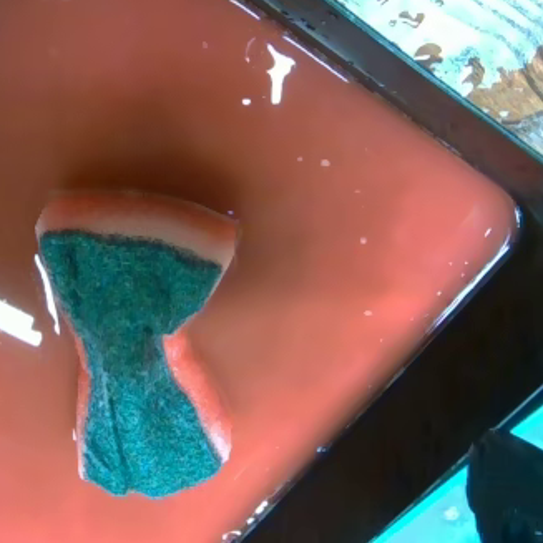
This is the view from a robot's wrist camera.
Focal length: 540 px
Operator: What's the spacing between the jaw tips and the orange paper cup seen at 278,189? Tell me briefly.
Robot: There isn't an orange paper cup in this view.
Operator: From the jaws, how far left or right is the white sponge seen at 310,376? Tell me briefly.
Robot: No white sponge in view, so I can't say.
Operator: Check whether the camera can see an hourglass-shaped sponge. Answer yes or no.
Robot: yes
